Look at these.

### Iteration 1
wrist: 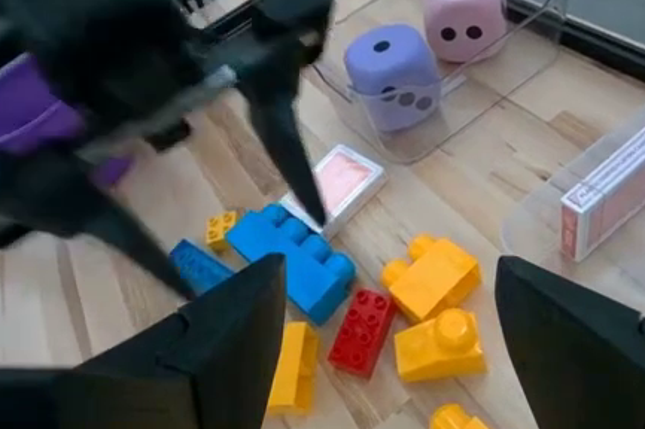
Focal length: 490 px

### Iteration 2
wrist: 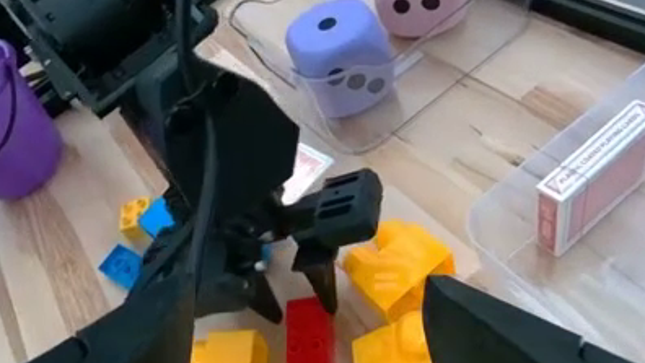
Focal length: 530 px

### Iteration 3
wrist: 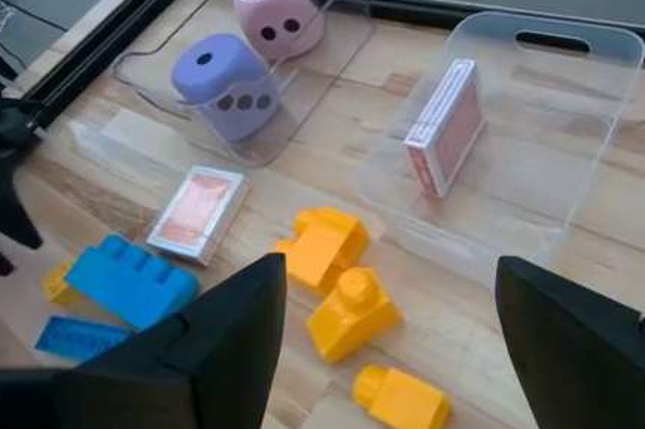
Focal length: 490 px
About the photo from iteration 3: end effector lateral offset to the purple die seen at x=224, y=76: left 12.8 cm
